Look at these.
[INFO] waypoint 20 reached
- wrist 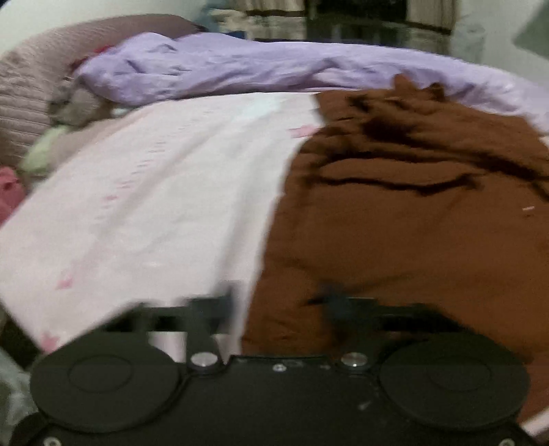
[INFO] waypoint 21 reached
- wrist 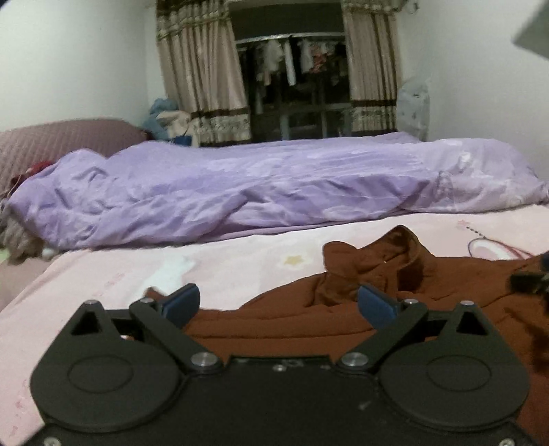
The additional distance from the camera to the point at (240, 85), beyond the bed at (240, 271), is 1.763 m.
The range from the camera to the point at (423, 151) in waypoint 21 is 0.679 m.
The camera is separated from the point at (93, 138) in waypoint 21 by 1.231 m.
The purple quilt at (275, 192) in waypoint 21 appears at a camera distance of 0.548 m.
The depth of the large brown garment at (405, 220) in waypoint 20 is 0.157 m.
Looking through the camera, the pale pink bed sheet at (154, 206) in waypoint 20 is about 0.213 m away.
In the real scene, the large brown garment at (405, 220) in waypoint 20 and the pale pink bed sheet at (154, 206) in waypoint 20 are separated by 0.208 m, point to point.
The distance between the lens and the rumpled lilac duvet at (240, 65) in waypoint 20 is 0.519 m.
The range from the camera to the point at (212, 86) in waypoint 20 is 0.527 m.
